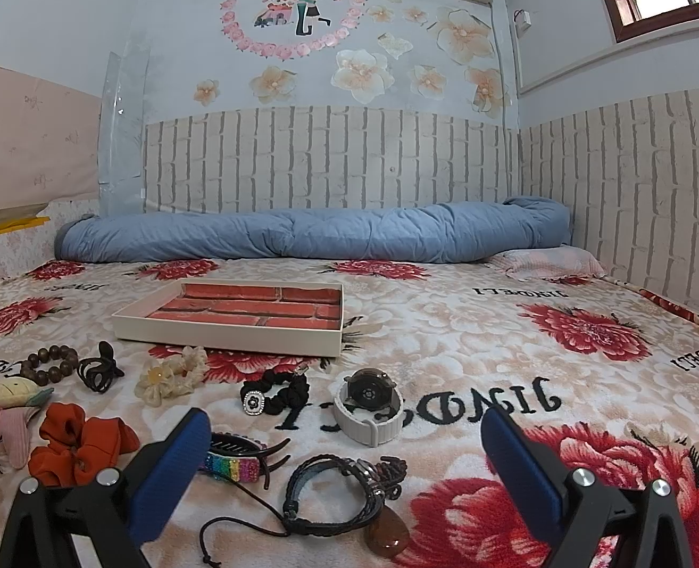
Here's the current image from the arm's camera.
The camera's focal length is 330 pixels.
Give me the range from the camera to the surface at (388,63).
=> Maybe 127.7 centimeters.
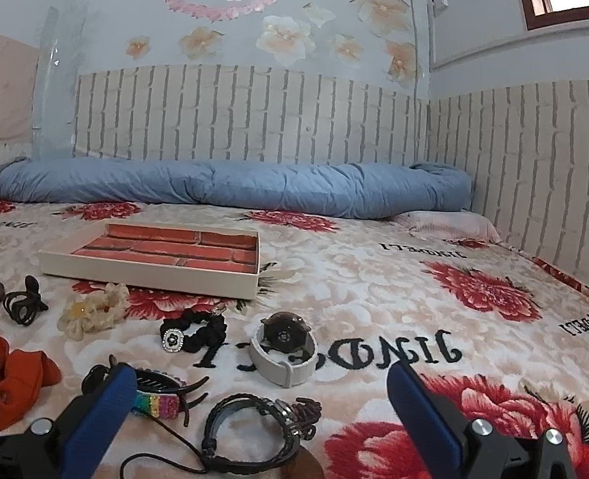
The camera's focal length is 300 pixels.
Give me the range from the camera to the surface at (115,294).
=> Maybe 27.1 centimeters.
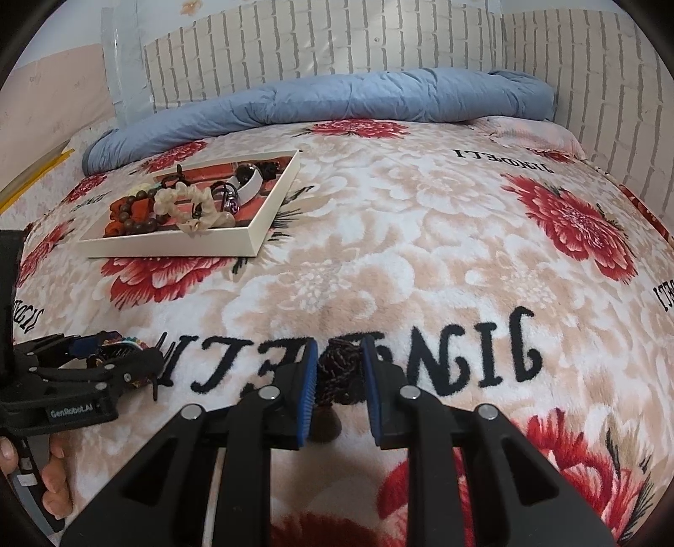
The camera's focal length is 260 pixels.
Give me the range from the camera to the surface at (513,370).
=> Maybe 13.6 centimeters.
